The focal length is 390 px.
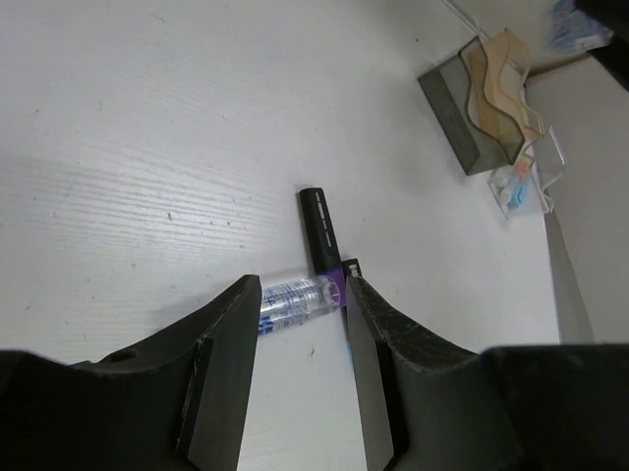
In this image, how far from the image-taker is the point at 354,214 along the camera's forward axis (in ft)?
1.231

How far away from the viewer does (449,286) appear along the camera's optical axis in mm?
462

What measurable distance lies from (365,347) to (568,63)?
3.083ft

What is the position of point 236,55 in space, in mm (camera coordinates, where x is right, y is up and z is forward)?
(-67, 154, 315)

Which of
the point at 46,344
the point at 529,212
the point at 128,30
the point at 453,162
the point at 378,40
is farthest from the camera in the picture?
the point at 529,212

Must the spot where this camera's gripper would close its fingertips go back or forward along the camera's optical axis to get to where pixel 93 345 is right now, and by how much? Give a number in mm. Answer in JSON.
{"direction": "forward", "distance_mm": 65}

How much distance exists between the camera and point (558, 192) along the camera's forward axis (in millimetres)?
766

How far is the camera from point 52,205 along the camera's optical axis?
0.702 ft

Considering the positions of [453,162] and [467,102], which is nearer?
[467,102]

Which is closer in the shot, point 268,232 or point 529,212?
point 268,232

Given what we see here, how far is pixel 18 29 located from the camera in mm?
218

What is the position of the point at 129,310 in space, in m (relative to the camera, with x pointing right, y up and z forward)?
(-0.113, -0.042, 0.230)

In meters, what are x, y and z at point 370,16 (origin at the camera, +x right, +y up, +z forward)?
(0.063, 0.268, 0.454)

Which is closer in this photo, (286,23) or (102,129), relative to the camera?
(102,129)

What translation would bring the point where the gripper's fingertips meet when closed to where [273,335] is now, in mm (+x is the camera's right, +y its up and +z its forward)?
(-27, -55, 143)

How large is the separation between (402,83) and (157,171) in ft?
1.106

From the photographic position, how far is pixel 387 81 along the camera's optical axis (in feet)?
1.483

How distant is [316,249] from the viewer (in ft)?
1.061

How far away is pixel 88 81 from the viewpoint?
23.8cm

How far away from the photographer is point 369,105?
1.382ft

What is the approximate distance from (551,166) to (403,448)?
2.355 ft

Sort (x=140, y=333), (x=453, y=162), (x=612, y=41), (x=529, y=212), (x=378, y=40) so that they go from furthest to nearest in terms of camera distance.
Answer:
(x=529, y=212) > (x=453, y=162) > (x=378, y=40) > (x=612, y=41) > (x=140, y=333)

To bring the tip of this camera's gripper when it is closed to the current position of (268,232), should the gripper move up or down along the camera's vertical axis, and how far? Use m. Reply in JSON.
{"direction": "up", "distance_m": 0.023}

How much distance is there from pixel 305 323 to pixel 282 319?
34 mm

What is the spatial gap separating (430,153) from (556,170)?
0.993 ft

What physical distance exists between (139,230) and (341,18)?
0.326 metres

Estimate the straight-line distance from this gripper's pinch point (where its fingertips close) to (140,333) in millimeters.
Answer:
137
